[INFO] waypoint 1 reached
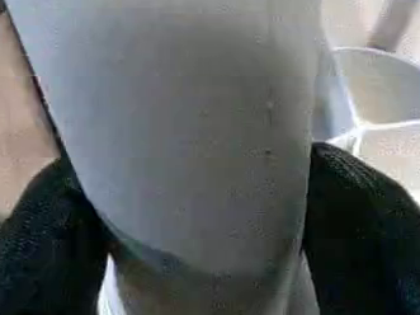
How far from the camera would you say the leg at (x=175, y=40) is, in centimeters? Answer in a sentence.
I'd estimate 5.5 centimeters.

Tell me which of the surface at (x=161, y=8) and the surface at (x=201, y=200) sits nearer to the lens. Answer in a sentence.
The surface at (x=161, y=8) is in front.

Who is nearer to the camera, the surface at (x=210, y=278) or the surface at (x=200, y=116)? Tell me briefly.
Looks like the surface at (x=200, y=116).

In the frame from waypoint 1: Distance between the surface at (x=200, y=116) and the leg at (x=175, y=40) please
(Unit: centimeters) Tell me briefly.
About 1.1 centimeters apart.

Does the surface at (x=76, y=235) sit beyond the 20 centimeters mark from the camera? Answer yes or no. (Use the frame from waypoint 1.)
no

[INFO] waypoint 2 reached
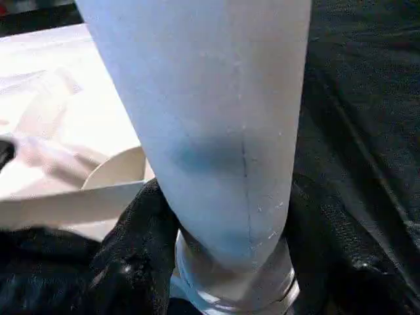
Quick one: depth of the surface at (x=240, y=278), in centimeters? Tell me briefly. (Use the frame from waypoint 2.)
9.8 centimeters, roughly.

